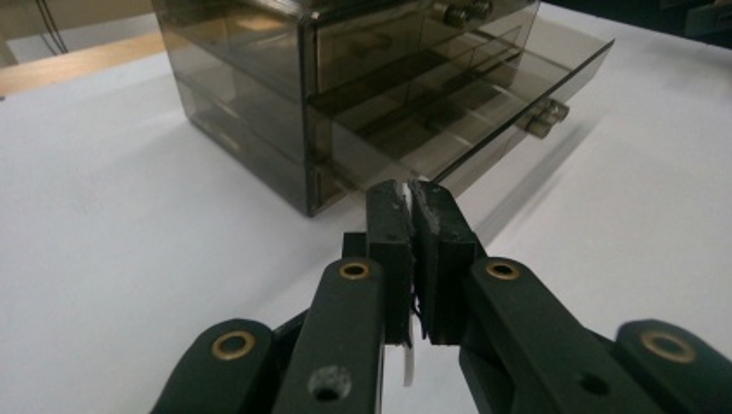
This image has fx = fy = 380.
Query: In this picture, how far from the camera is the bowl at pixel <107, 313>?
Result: I don't see a bowl.
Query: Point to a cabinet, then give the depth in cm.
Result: <251, 78>, 17.6 cm
